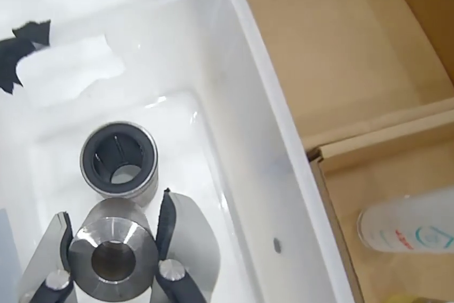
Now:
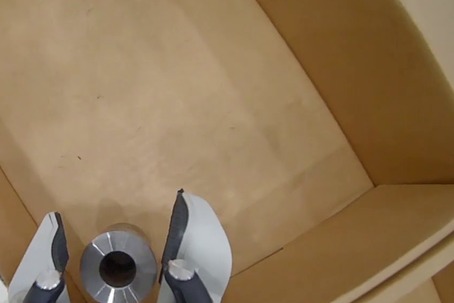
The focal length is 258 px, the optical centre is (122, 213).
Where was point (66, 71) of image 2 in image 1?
out of view
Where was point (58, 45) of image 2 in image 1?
out of view
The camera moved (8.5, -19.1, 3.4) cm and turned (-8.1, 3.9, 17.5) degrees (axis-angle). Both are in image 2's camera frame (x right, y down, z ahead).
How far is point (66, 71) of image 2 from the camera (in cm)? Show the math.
In image 1: out of view, so can't triangulate
Estimated depth ~ 16.7 cm
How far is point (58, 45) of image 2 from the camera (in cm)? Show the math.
In image 1: out of view, so can't triangulate
Estimated depth ~ 16.6 cm
